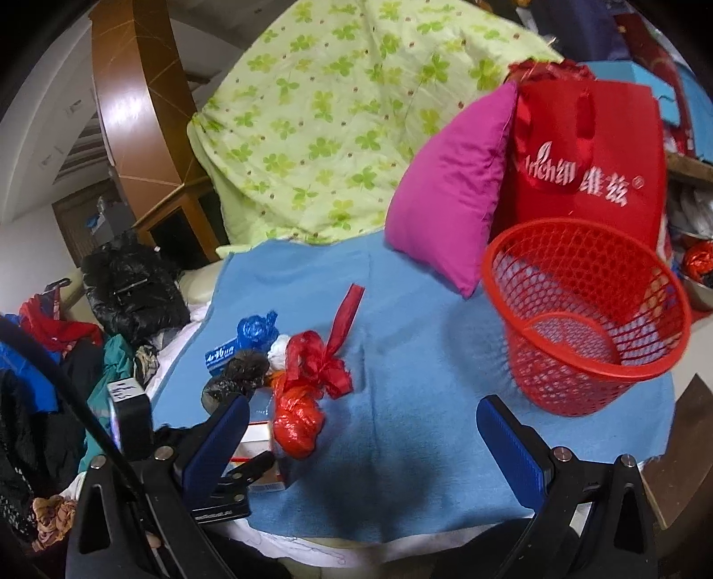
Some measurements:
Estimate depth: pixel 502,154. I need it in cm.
Around 35.5 centimeters.
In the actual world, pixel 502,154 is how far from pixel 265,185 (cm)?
Around 90.5 centimeters.
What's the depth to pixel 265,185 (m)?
Around 0.967 meters.
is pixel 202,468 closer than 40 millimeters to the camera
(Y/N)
N.
